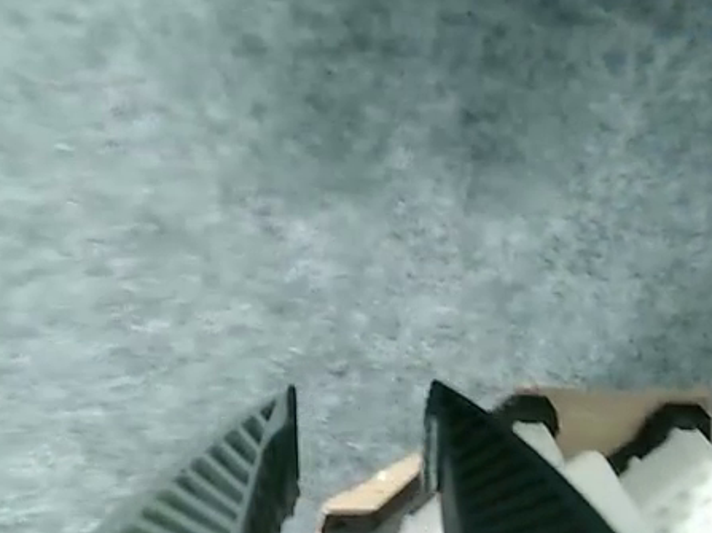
point 268,454 vs point 306,384 farther: Point 306,384.
point 424,311 distance to camera: 182 mm.
nearest pick (point 629,369, point 609,137): Point 609,137.
Euclidean distance point 629,369 to point 306,384: 92 mm.
dist point 268,454 to point 609,137: 108 mm.
point 354,322 depth value: 180 mm.
